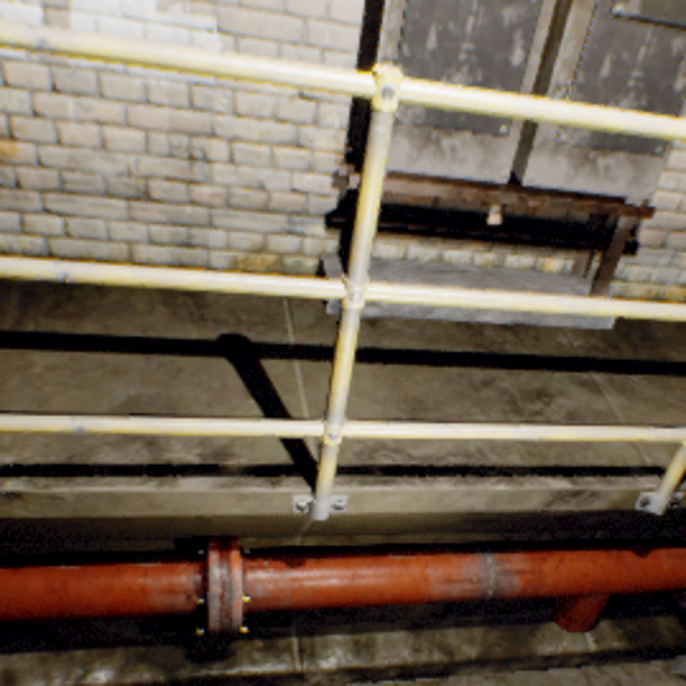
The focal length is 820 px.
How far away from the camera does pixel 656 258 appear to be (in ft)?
13.0

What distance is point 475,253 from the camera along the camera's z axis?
381 centimetres

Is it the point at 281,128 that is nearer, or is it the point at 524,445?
the point at 524,445

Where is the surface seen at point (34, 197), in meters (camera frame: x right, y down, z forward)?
(-1.16, -0.52, 3.42)

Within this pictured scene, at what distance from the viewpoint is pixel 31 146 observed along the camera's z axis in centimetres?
332

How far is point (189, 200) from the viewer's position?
3.51 metres

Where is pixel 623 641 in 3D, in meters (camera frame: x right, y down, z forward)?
(1.22, 1.29, 3.26)

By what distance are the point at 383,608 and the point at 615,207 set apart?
1.90m

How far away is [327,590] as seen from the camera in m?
2.86

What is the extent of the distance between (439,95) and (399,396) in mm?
1360

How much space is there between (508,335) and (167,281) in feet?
6.18

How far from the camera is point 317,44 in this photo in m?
3.25

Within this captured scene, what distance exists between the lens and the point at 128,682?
2.86 metres

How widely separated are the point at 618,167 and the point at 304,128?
1.25 m

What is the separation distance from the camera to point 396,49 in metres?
2.99

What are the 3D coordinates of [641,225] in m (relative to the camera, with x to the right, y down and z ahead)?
(1.41, -0.52, 3.84)

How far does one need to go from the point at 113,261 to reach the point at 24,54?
80 cm

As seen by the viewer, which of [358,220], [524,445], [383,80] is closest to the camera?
[383,80]

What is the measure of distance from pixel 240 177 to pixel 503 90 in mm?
1084

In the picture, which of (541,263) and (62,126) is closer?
(62,126)

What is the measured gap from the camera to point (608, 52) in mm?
3063

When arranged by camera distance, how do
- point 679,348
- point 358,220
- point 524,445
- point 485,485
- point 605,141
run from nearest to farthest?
point 358,220 → point 485,485 → point 524,445 → point 605,141 → point 679,348

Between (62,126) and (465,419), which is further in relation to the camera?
(62,126)
